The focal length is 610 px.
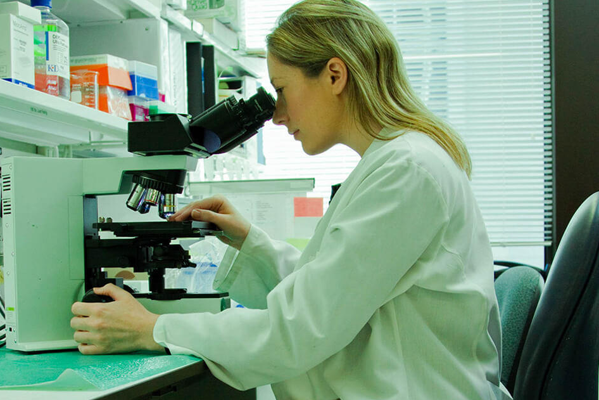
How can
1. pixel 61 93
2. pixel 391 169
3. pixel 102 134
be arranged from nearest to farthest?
pixel 391 169
pixel 61 93
pixel 102 134

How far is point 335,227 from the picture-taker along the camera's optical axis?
93 centimetres

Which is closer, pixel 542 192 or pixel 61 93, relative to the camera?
pixel 61 93

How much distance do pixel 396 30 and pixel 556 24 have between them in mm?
747

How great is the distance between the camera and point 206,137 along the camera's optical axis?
109cm

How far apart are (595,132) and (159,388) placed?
2591mm

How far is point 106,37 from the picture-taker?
1846 millimetres

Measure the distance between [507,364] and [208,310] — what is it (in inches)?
25.1

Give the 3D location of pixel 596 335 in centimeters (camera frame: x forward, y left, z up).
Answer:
(84, -40, -18)

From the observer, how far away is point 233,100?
3.62 ft

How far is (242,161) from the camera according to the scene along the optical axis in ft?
7.95

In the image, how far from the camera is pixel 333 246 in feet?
3.01

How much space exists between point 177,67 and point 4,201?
1098mm

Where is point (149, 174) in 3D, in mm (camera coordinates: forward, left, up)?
(1062, 262, 44)

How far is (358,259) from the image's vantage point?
2.93ft

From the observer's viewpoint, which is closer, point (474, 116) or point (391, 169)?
point (391, 169)

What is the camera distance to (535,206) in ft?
9.77

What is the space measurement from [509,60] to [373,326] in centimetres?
244

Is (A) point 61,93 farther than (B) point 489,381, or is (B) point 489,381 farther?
(A) point 61,93

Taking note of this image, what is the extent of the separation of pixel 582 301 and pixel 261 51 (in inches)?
76.6

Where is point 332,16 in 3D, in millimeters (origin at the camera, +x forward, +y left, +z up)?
(1121, -61, 334)

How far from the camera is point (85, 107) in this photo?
1.36 meters

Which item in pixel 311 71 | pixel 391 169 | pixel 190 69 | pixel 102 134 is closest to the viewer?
pixel 391 169
